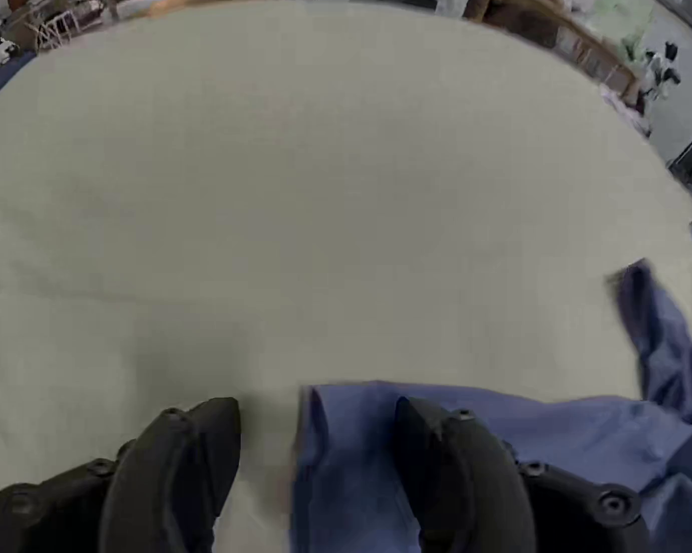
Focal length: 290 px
Check whether the distance from the camera to the point at <226, 137> exceeds 30 cm.
Answer: no
i need the depth for the point at <270, 26>
Answer: 24.3 cm
Say the depth of the point at <276, 70>.
Answer: 18.9 cm
